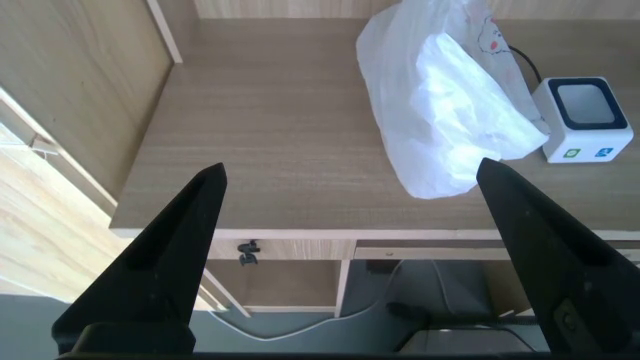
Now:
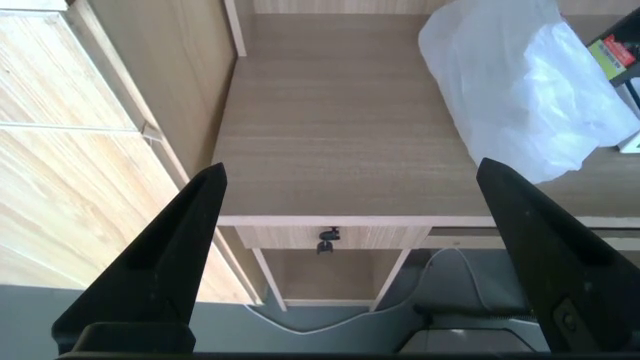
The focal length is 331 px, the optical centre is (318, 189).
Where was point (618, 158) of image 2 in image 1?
[546, 168]
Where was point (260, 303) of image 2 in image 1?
[224, 309]
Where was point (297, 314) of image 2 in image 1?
[261, 320]
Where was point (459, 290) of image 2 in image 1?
[426, 296]
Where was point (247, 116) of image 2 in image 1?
[173, 125]
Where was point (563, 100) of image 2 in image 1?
[462, 112]
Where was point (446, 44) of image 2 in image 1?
[374, 51]
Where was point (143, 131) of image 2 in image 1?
[32, 144]
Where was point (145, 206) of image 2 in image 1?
[65, 217]
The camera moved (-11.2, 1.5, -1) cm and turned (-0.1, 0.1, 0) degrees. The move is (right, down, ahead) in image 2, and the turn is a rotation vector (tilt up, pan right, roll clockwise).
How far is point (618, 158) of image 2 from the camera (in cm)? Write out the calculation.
In image 1: (546, 168)
Lens distortion: small
Corrected for the turn = (546, 168) rotated by (0.1, -0.1, 0) degrees = (545, 167)
Disparity in x = 545 - 618 = -73 px
Pixels from centre = 545 - 318 = 227 px
Depth = (focal length × move right - pixels from centre × move ahead) / disparity = (331 × (-11.2) - 227 × (-1)) / (-73) = (-3707.2 - (-227)) / (-73) = -3480.2 / (-73) = 47.7 cm
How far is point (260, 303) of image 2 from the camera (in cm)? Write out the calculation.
In image 1: (224, 309)
Lens distortion: small
Corrected for the turn = (224, 309) rotated by (0.1, -0.1, 0) degrees = (223, 308)
Disparity in x = 223 - 260 = -37 px
Pixels from centre = 223 - 318 = -95 px
Depth = (focal length × move right - pixels from centre × move ahead) / disparity = (331 × (-11.2) - (-95) × (-1)) / (-37) = (-3707.2 - 95) / (-37) = -3802.2 / (-37) = 102.8 cm
